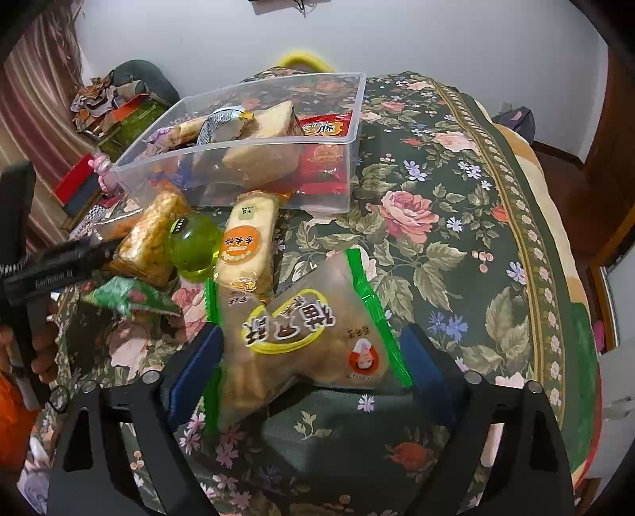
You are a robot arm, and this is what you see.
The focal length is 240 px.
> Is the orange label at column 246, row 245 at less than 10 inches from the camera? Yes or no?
yes
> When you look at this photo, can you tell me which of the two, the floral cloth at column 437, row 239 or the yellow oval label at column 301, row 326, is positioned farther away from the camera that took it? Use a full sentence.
Checking the floral cloth at column 437, row 239 against the yellow oval label at column 301, row 326, the farther from the camera turns out to be the floral cloth.
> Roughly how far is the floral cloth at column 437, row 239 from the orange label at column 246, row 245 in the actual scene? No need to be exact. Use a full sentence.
The actual distance between the floral cloth at column 437, row 239 and the orange label at column 246, row 245 is close to 5 inches.
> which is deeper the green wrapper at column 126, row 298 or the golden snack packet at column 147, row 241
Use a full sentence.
For the green wrapper at column 126, row 298 versus the golden snack packet at column 147, row 241, the deeper object is the golden snack packet.
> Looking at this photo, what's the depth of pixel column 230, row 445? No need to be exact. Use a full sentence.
Pixel column 230, row 445 appears at a camera distance of 4 inches.
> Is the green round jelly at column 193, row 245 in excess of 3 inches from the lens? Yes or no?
yes
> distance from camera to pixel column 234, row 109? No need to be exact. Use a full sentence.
Measured from the camera, pixel column 234, row 109 is 7 inches away.
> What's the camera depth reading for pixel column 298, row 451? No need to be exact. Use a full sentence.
Pixel column 298, row 451 appears at a camera distance of 4 inches.
